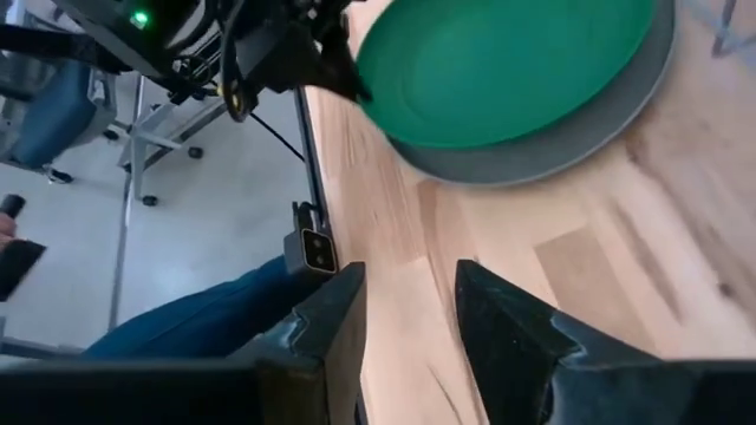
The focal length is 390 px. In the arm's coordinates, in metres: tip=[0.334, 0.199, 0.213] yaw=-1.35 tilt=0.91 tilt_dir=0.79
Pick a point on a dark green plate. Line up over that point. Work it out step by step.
Dark green plate: pixel (497, 59)
Spot straight below the gripper: (568, 328)
Offset right in the image ≈ -0.017 m
Offset up in the image ≈ 0.233 m
Image right, in the arm's axes = (cos(yaw), sin(yaw)) = (cos(-1.35), sin(-1.35)) = (0.219, -0.976)
Image up, in the arm's axes = (-sin(yaw), cos(yaw)) = (0.976, 0.219)
Move = offset right × image right + offset up × image up = -0.017 × (0.219, -0.976) + 0.233 × (0.976, 0.219) = (0.224, 0.068) m
Goal = tip + move = (0.334, 0.199) + (0.224, 0.068) = (0.558, 0.267) m
Length of the move = √(0.224² + 0.068²) = 0.234 m
Lined up to begin with (within 0.02 m)? 0.234 ≥ 0.02, so no
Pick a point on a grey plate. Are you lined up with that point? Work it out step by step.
Grey plate: pixel (567, 141)
Spot straight below the gripper: (568, 328)
Offset right in the image ≈ 0.025 m
Offset up in the image ≈ 0.138 m
Image right, in the arm's axes = (cos(yaw), sin(yaw)) = (cos(-1.35), sin(-1.35)) = (0.219, -0.976)
Image up, in the arm's axes = (-sin(yaw), cos(yaw)) = (0.976, 0.219)
Move = offset right × image right + offset up × image up = 0.025 × (0.219, -0.976) + 0.138 × (0.976, 0.219) = (0.140, 0.006) m
Goal = tip + move = (0.334, 0.199) + (0.140, 0.006) = (0.474, 0.205) m
Length of the move = √(0.140² + 0.006²) = 0.140 m
Lined up (within 0.02 m)? 0.140 ≥ 0.02, so no
